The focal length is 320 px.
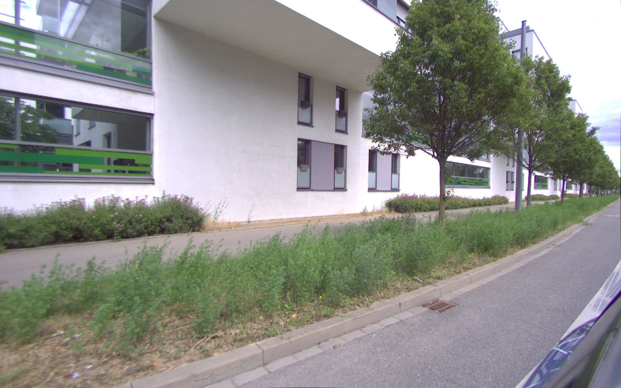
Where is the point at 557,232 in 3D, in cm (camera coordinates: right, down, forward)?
(815, 133, 1043)

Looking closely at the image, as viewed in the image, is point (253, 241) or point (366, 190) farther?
point (366, 190)

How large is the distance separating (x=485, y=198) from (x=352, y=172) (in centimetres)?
1712

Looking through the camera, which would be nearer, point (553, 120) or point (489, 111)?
point (489, 111)

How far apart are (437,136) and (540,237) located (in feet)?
13.2

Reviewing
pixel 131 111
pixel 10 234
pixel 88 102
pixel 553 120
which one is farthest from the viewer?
pixel 553 120

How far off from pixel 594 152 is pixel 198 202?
26.1m

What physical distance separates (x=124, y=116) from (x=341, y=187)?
10027 mm

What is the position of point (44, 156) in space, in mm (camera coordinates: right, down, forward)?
(-6729, -823, 8235)

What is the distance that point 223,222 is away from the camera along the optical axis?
413 inches

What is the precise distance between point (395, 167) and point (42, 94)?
1785 cm

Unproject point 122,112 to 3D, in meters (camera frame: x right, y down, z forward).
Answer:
(-5.42, -2.21, 9.45)

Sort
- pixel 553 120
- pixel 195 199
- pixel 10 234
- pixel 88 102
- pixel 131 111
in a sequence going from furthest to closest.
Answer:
pixel 553 120 → pixel 195 199 → pixel 131 111 → pixel 88 102 → pixel 10 234

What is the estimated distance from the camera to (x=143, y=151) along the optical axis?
32.5ft

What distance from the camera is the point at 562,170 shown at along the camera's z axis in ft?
77.7

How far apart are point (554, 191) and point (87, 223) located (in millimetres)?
72761

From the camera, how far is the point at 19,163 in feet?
26.1

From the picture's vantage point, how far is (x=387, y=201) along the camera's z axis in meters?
18.6

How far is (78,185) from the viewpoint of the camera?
8665 mm

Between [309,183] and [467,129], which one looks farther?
[309,183]

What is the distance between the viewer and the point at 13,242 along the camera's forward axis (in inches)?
260

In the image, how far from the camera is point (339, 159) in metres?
17.0

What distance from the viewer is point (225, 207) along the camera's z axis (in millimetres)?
11822
